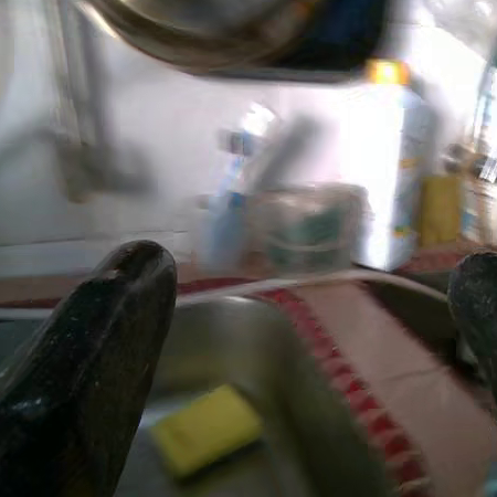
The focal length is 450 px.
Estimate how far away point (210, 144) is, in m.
0.503
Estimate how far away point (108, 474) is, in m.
0.069
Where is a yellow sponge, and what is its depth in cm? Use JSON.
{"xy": [219, 424], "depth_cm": 45.3}
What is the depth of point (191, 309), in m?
0.457
